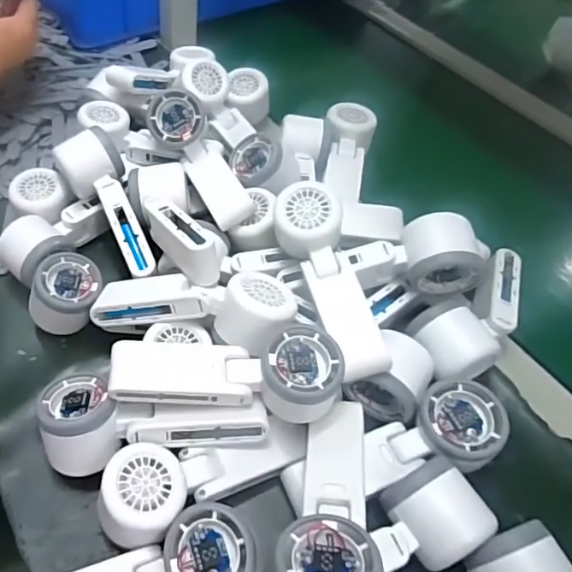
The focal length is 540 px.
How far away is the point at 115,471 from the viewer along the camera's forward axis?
0.36 m

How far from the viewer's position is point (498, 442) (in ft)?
1.40

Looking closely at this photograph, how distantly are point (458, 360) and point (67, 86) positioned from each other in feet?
1.76

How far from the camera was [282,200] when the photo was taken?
0.47 meters

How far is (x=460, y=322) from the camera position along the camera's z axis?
491 mm

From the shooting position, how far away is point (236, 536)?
0.36 m

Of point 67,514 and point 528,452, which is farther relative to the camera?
point 528,452

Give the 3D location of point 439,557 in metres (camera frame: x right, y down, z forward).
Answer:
(0.092, 0.173, 0.398)

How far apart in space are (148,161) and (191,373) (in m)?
0.27

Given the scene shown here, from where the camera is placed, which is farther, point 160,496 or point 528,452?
point 528,452

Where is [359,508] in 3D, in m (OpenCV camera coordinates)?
(0.041, 0.137, 0.374)

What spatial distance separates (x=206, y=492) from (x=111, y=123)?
1.241 feet

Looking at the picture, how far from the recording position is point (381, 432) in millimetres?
446

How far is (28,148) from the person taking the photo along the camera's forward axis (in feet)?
1.86

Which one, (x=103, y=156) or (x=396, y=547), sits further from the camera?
(x=103, y=156)

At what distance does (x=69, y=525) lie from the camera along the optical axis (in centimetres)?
38.7

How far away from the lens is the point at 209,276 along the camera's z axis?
423 millimetres

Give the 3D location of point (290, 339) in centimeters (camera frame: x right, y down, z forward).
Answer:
(-0.1, 3.7, 40.6)

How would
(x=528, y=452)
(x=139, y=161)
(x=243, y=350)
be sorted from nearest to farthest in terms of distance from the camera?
1. (x=243, y=350)
2. (x=528, y=452)
3. (x=139, y=161)

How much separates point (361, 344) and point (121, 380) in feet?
0.59

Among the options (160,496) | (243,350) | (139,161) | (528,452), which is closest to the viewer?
(160,496)

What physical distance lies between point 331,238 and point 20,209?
0.966 ft

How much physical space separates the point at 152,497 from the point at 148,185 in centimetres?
26.5
